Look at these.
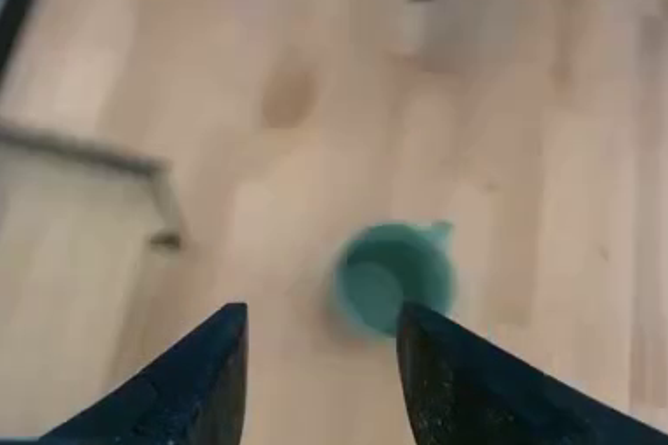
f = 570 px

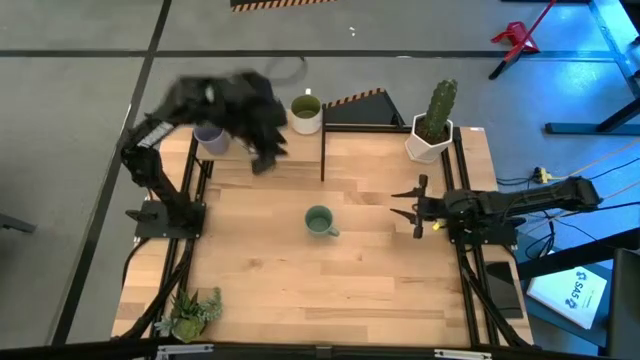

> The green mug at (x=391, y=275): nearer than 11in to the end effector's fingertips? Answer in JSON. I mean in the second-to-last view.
{"answer": false}
